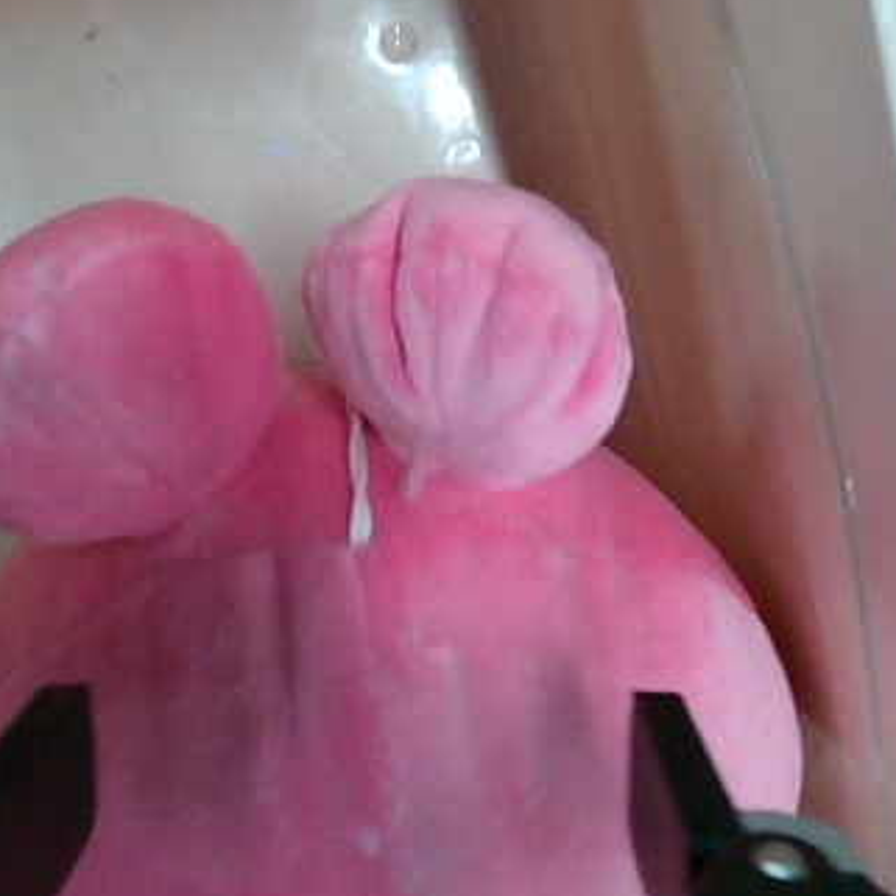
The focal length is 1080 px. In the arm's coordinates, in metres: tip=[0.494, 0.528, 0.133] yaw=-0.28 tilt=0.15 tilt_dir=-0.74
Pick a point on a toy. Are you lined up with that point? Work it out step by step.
Toy: at (364, 598)
Spot straight below the gripper: (367, 709)
Offset right in the image ≈ 0.001 m
Offset up in the image ≈ 0.015 m
Image right, in the arm's axes = (cos(yaw), sin(yaw)) = (cos(-0.28), sin(-0.28)) = (0.961, -0.276)
Image up, in the arm's axes = (-sin(yaw), cos(yaw)) = (0.276, 0.961)
Move = offset right · image right + offset up · image up = 0.001 · (0.961, -0.276) + 0.015 · (0.276, 0.961) = (0.005, 0.014) m
New position = tip + move = (0.494, 0.528) + (0.005, 0.014) = (0.499, 0.542) m
Length of the move = √(0.005² + 0.014²) = 0.015 m
Lined up (within 0.02 m)? 0.015 < 0.02, so yes
